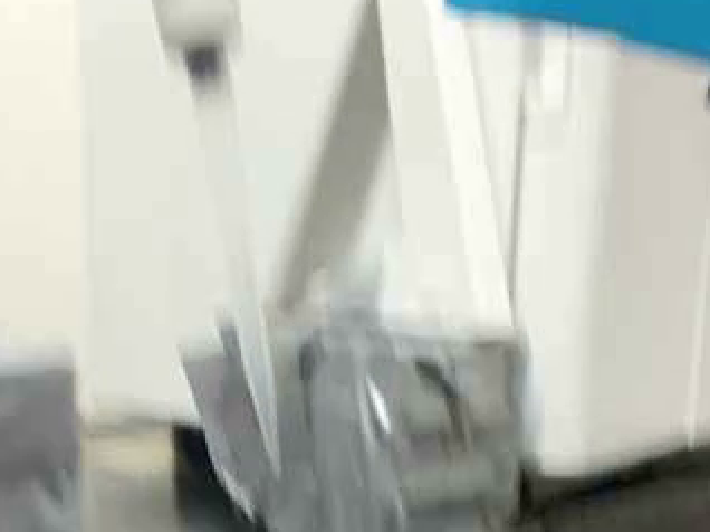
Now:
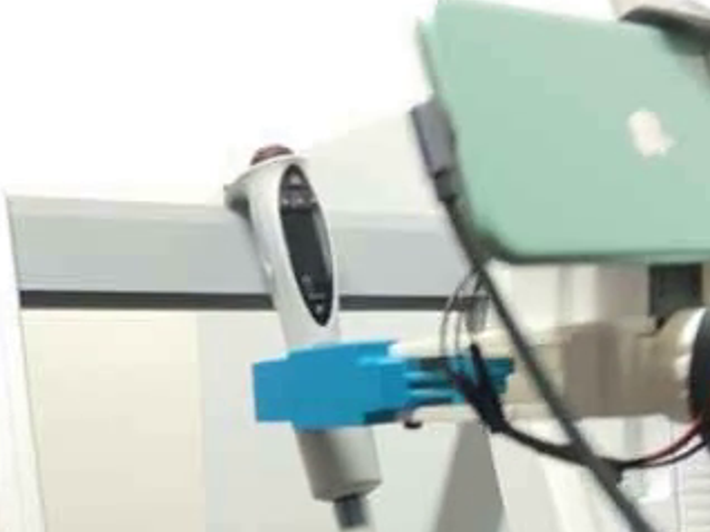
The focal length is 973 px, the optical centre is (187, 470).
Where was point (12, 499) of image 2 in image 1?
out of view
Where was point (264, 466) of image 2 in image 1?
[143, 92]
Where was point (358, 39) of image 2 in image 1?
out of view
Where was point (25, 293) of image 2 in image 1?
out of view
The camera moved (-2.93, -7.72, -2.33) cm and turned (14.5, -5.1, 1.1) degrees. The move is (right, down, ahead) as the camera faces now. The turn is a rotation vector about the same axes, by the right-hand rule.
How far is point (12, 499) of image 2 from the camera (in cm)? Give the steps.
Same point in image 1: out of view, so can't triangulate
Depth by eye ≈ 39.3 cm
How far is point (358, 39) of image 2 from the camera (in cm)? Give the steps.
Same point in image 1: out of view, so can't triangulate
Depth by eye ≈ 112.1 cm
